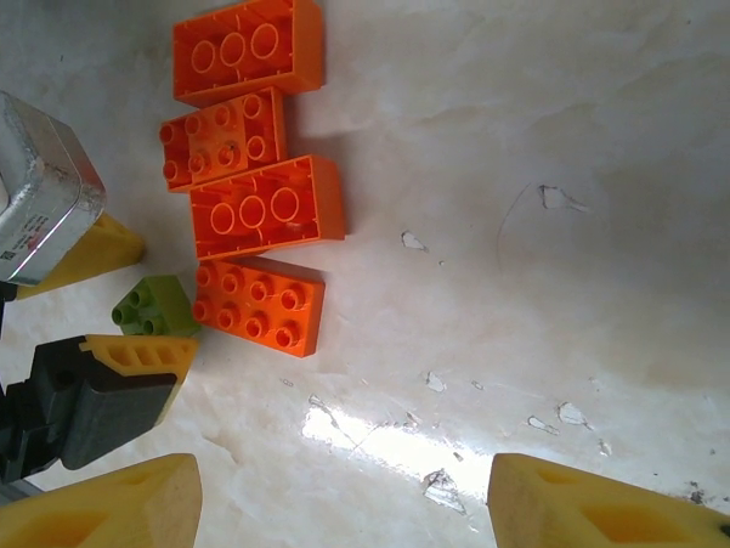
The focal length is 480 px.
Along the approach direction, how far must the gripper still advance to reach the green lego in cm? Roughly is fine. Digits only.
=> 13
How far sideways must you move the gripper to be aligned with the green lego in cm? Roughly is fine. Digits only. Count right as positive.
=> -9
